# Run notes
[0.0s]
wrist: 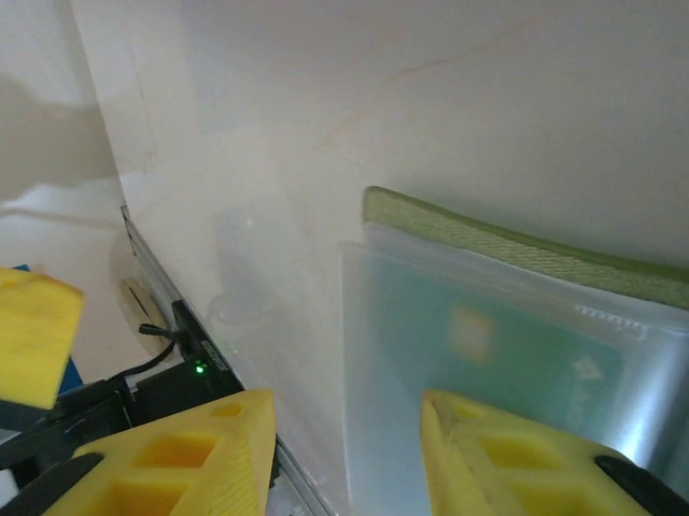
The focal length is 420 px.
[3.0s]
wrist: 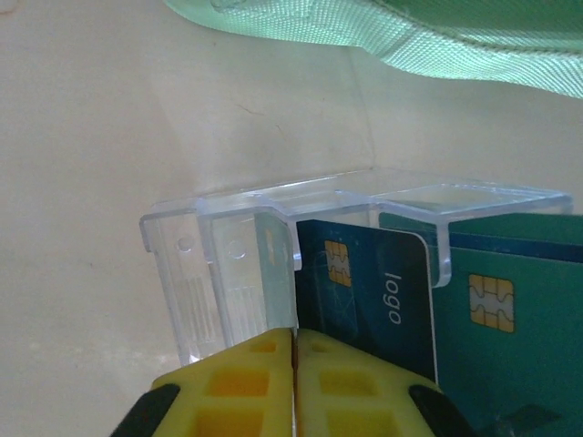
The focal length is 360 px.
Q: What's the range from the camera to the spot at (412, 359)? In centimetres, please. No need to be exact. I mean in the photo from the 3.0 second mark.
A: 7 cm.
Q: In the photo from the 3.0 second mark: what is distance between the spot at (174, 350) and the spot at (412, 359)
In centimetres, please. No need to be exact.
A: 13 cm.
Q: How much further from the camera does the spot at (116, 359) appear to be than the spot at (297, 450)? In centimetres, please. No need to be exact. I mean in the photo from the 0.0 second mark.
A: 39 cm.
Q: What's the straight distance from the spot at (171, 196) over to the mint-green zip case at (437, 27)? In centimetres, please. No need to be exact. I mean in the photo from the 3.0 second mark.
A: 11 cm.
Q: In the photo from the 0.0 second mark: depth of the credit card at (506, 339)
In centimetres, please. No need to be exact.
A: 9 cm.
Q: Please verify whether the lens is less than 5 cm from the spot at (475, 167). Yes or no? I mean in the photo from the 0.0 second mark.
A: No.
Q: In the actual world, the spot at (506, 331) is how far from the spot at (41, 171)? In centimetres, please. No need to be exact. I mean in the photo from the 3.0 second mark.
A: 17 cm.
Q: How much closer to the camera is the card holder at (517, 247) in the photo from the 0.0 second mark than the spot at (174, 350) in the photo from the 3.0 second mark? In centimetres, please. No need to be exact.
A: 8 cm.
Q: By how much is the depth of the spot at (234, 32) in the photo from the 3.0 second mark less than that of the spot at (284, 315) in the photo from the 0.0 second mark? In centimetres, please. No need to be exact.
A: 7 cm.
